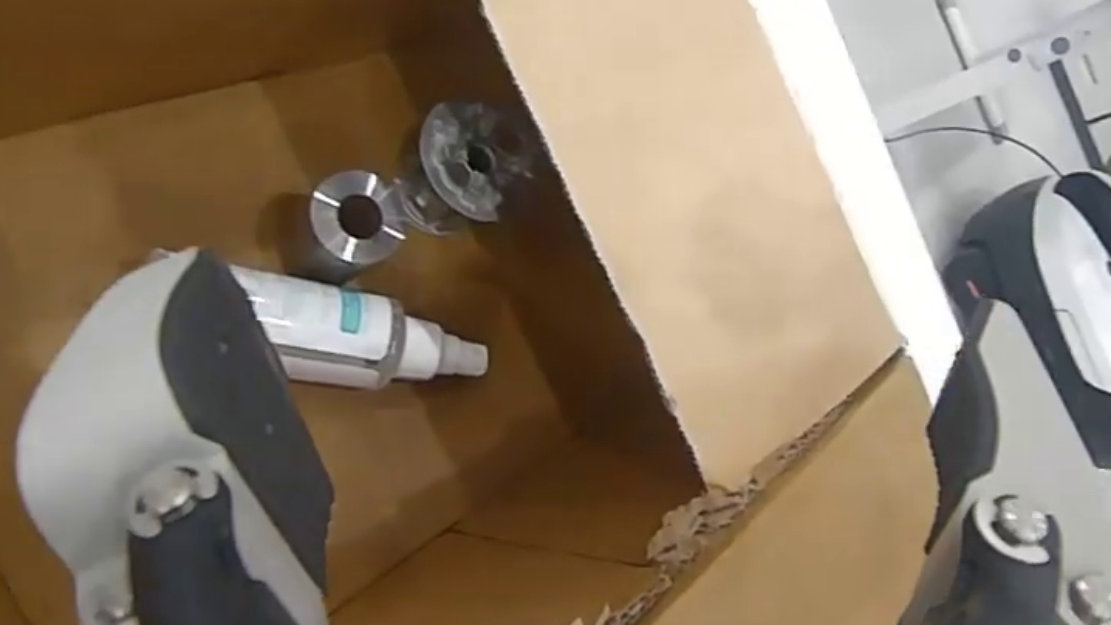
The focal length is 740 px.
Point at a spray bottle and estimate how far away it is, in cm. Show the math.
Position in the image: (339, 325)
Opposite edges: (345, 388), (364, 292)
Span in the image = √((364 - 345)² + (388 - 292)²) = 98 px
Actual span ≈ 3.9 cm
Depth = focal length × actual span / span in the image = 740 × 3.9 / 98 = 29.4 cm
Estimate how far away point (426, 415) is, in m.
0.339
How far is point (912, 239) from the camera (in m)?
0.636
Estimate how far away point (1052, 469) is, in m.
0.091
